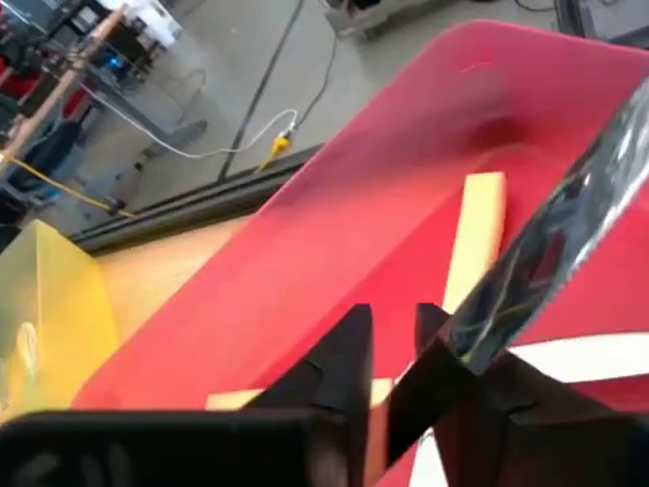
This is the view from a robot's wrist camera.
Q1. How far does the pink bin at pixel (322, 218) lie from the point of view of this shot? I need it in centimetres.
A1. roughly 23.7cm

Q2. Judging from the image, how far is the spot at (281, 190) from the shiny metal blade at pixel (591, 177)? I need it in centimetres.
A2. roughly 18.2cm

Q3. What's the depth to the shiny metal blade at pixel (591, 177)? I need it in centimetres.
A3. roughly 5.3cm

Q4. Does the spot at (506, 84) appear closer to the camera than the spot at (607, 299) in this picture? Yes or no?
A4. no

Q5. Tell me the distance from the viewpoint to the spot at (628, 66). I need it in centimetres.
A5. roughly 14.4cm

